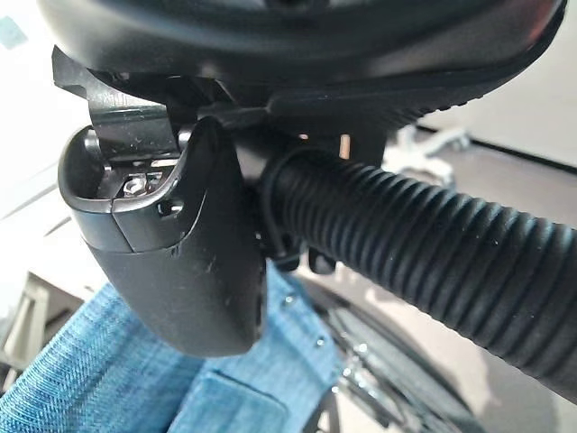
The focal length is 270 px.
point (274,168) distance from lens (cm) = 7.4
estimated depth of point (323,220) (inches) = 2.6
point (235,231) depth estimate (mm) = 68
